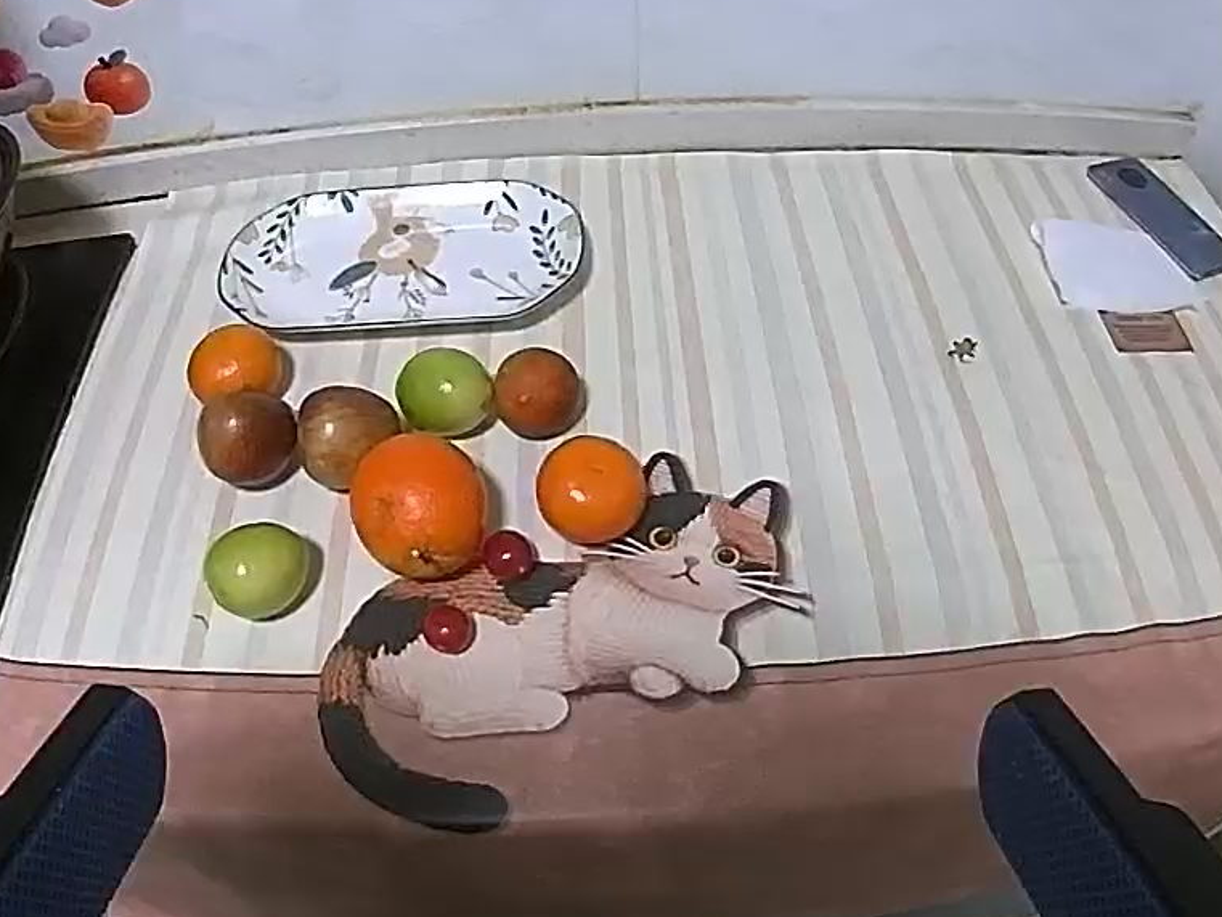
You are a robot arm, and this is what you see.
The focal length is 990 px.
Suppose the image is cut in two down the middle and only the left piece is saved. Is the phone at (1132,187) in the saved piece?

no

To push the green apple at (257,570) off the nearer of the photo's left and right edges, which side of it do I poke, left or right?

right

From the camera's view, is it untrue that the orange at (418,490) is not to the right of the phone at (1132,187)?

no

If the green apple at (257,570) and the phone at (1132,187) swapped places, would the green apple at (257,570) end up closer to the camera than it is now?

no

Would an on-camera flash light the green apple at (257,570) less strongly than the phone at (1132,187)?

no

